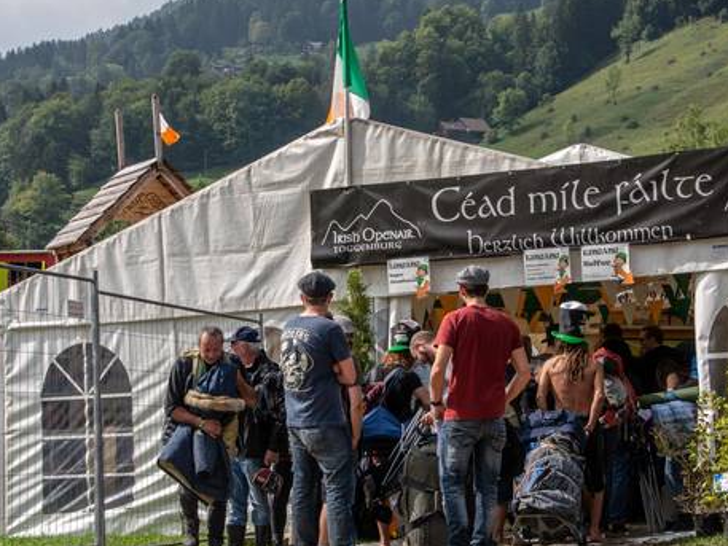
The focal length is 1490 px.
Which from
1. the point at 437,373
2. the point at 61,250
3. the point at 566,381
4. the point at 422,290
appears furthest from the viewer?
the point at 61,250

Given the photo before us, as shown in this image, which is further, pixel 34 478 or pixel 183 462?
pixel 34 478

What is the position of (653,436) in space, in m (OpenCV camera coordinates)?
(2.52, 1.42, 12.85)

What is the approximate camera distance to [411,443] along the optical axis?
1055 cm

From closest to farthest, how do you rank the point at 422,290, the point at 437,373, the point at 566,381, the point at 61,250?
the point at 437,373, the point at 566,381, the point at 422,290, the point at 61,250

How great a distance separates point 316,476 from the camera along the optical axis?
956 centimetres

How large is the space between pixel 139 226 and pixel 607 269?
5200 millimetres

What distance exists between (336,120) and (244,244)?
5.22 feet

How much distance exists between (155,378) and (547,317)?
4.24 m

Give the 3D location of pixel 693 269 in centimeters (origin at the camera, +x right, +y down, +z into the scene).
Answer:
(285, -3, 1280)

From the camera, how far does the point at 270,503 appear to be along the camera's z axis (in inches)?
434

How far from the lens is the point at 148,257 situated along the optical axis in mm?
15669

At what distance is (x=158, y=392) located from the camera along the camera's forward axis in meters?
14.7

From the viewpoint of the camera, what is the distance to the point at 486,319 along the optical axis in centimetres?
952

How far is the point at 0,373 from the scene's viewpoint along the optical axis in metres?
14.7

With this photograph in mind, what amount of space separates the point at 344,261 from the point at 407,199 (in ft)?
2.94

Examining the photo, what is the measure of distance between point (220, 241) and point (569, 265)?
156 inches

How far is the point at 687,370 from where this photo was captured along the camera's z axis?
47.8 feet

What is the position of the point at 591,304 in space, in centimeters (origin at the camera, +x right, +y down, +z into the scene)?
(252, 35, 1642)

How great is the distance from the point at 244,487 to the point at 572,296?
211 inches

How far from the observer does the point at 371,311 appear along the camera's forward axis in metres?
14.3

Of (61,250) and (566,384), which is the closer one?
(566,384)
